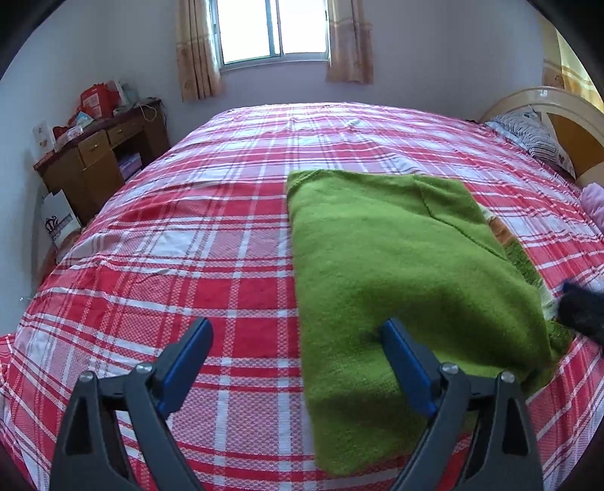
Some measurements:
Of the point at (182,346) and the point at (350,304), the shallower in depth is the point at (182,346).
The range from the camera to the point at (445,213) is 0.205 metres.
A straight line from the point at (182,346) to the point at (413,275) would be 0.134 metres long.
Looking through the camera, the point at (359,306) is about 0.124 metres away.
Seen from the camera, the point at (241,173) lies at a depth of 0.359 metres.
